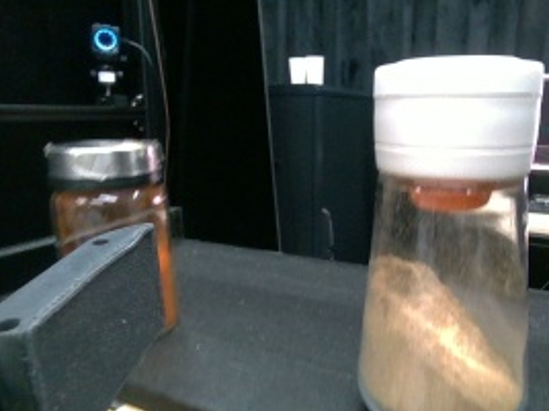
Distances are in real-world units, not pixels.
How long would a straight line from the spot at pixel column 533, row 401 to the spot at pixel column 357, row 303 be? ~12.4 centimetres
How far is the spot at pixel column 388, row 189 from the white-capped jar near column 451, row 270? ~3.5 centimetres
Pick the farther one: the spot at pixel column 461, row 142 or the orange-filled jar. the orange-filled jar
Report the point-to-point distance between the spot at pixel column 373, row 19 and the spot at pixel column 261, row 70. ~110.1 centimetres
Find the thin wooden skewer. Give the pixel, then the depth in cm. not in this picture
